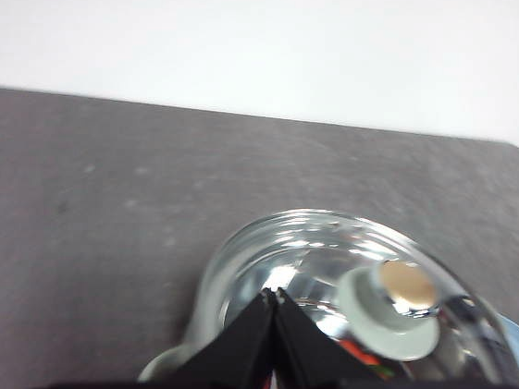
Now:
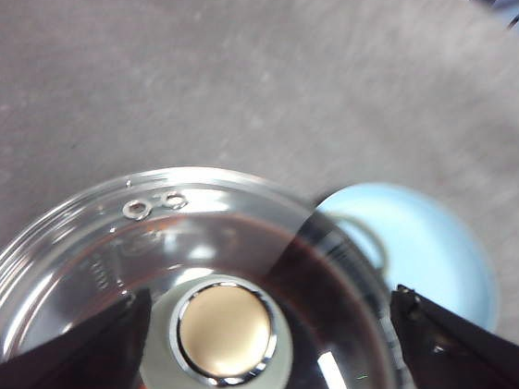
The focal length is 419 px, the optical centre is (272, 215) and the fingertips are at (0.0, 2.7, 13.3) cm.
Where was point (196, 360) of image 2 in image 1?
[391, 293]
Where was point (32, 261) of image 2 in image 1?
[256, 238]
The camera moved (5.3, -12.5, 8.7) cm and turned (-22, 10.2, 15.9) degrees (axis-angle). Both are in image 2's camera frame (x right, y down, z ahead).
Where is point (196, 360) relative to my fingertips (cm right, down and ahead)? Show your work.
In image 1: (391, 293)
Lens distortion: small
Corrected for the turn = (391, 293) rotated by (22, -10.2, -15.9) degrees = (309, 107)
Parallax in y = 107 - 360 = -253 px
Pixels from centre = 107 - 215 = -108 px
Depth = (focal length * move down - pixels from centre * move ahead) / parallax = (419 * (-12.5) - (-108) * 8.7) / (-253) = (-5237.5 - (-939.6)) / (-253) = -4297.9 / (-253) = 17.0 cm
Right of the camera = (x - centre x) * depth / focal length = (196 - 272) * 17.0 / 419 = -3.1 cm
Down from the camera = (y - centre y) * depth / focal length = (360 - 215) * 17.0 / 419 = 5.9 cm
From the fingertips = (right, down, depth) - fingertips = (-3.1, 5.9, 17.0) - (0.0, 2.7, 13.3) = (-3.1, 3.2, 3.7) cm
Between the fingers? no
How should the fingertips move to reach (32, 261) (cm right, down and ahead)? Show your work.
In image 1: (256, 238)
Lens distortion: small
Corrected for the turn = (256, 238) rotated by (22, -10.2, -15.9) degrees = (161, 87)
Parallax in y = 87 - 261 = -174 px
Pixels from centre = 87 - 215 = -128 px
Depth = (focal length * move down - pixels from centre * move ahead) / parallax = (419 * (-12.5) - (-128) * 8.7) / (-174) = (-5237.5 - (-1113.6)) / (-174) = -4123.9 / (-174) = 23.7 cm
Right of the camera: about -13.4 cm
Down from the camera: about 2.5 cm
From the fingertips = (right, down, depth) - fingertips = (-13.4, 2.5, 23.7) - (0.0, 2.7, 13.3) = (-13.4, -0.2, 10.4) cm
Between the fingers? no
